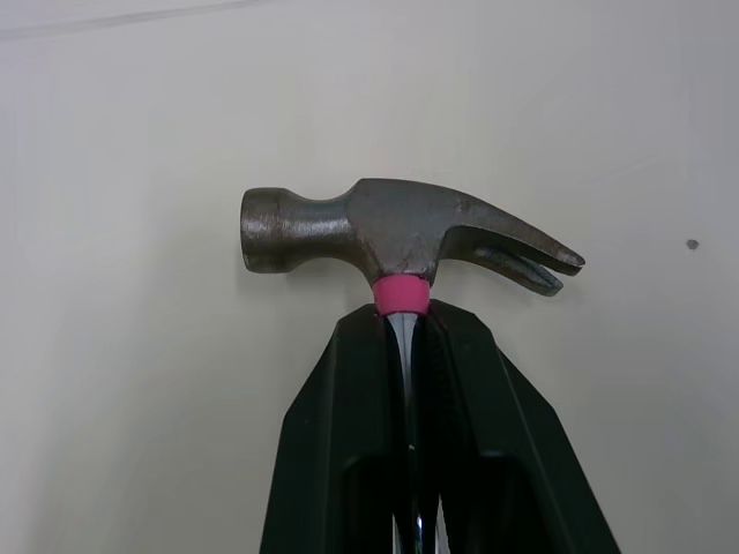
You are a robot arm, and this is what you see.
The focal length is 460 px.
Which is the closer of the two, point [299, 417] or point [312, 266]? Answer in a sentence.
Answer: Point [299, 417] is in front.
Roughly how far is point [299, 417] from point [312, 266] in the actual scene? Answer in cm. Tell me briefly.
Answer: Just about 6 centimetres.
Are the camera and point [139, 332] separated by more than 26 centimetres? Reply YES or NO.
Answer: NO.
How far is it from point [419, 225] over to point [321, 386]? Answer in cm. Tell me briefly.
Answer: Somewhere around 4 centimetres.
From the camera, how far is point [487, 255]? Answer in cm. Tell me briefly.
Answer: Roughly 11 centimetres.
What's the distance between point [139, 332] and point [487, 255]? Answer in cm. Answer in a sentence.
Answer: They're about 9 centimetres apart.
